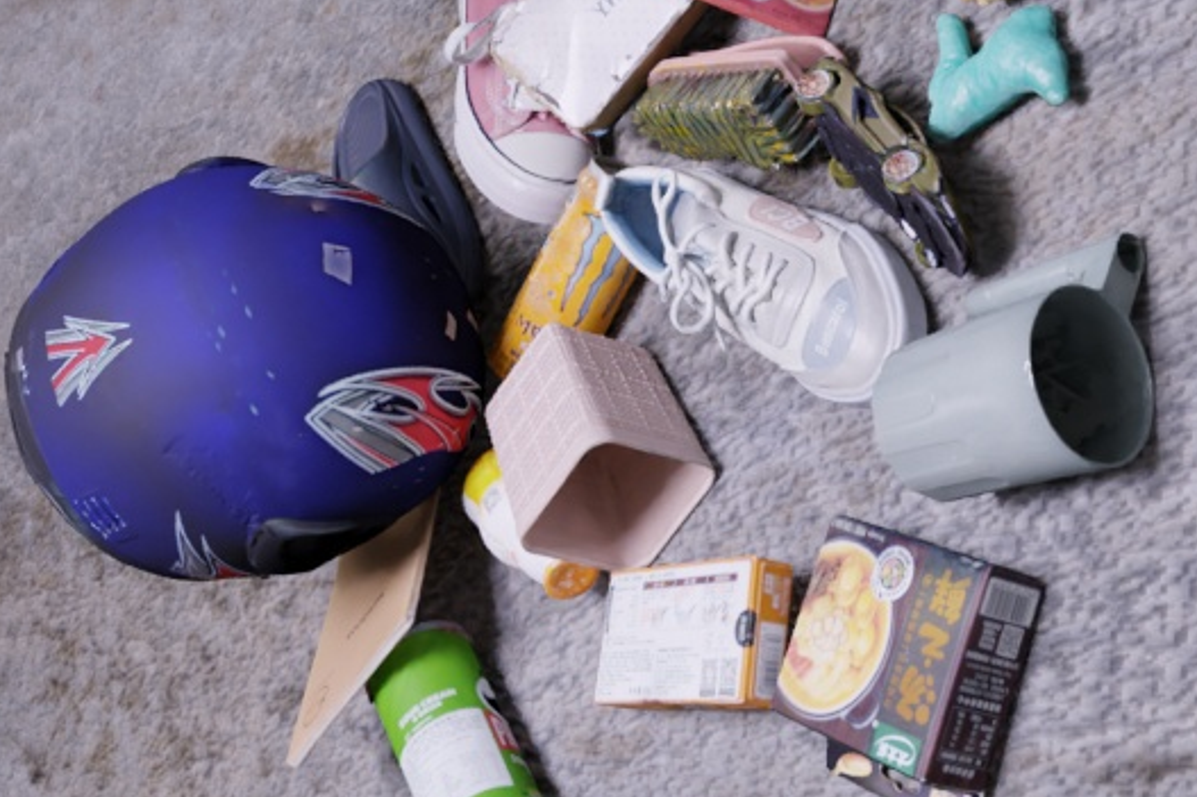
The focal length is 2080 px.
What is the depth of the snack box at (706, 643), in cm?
111.4
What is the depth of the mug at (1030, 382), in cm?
96.5
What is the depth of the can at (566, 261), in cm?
125.9
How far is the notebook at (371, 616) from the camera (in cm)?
132.7
